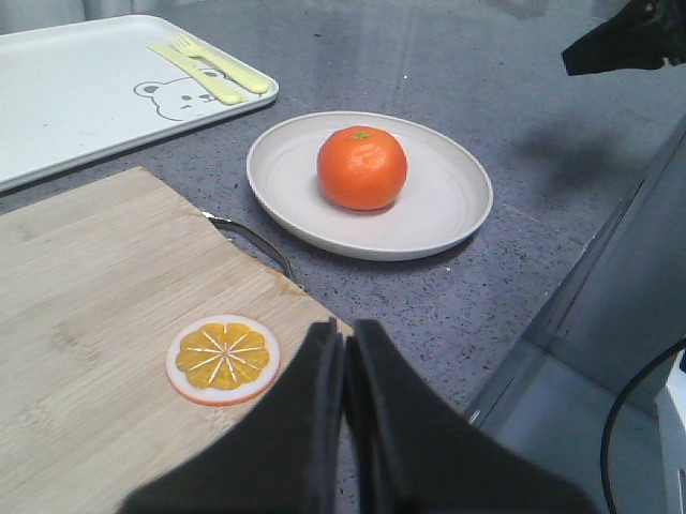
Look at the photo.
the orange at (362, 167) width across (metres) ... 0.070
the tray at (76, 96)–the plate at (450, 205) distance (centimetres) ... 36.7
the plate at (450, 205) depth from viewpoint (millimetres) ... 438
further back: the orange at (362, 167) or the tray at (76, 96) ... tray
